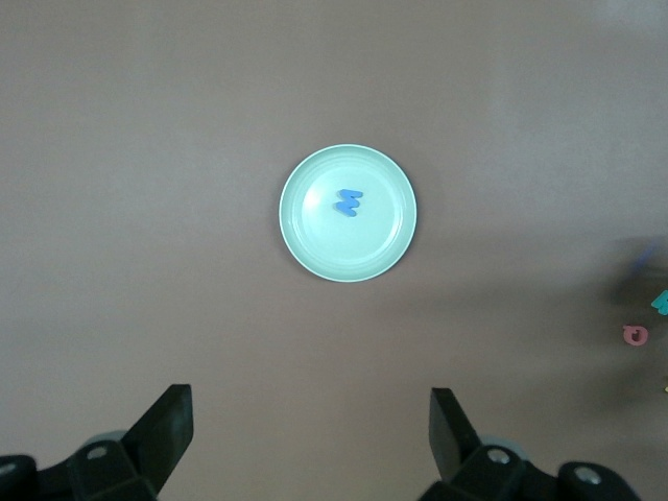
The width of the mint green plate is 8 in.
